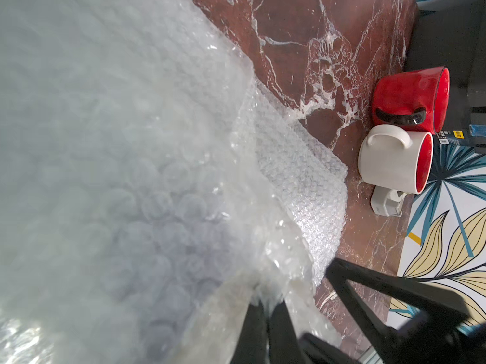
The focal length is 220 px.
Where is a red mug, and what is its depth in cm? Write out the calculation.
Location: (411, 95)
Endpoints: (374, 91), (448, 101)
Span in the image = √((448 − 374)² + (101 − 91)²) = 75 px
True span ≈ 10.9 cm
Distance = focal length × true span / span in the image = 220 × 10.9 / 75 = 32.0 cm
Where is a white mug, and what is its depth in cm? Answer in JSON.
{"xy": [395, 150], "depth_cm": 30.3}
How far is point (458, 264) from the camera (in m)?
0.570
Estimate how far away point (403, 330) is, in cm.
14.3
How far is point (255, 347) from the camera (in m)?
0.062
